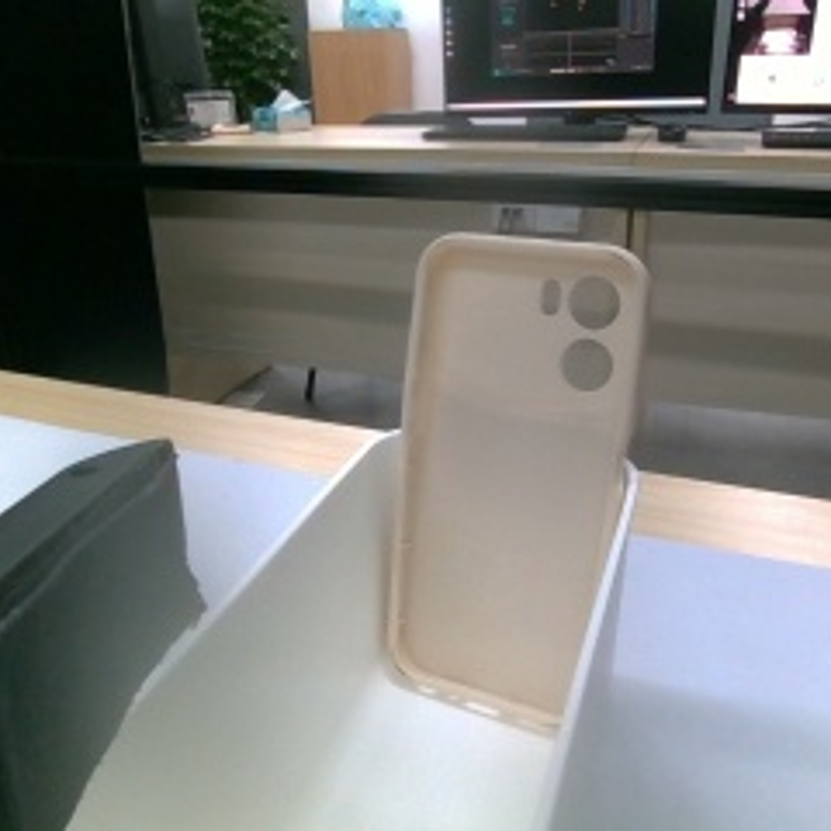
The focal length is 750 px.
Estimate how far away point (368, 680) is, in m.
0.28
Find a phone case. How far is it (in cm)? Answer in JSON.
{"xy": [521, 417], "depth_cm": 26.4}
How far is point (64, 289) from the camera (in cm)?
142.5
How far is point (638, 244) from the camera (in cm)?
142.2
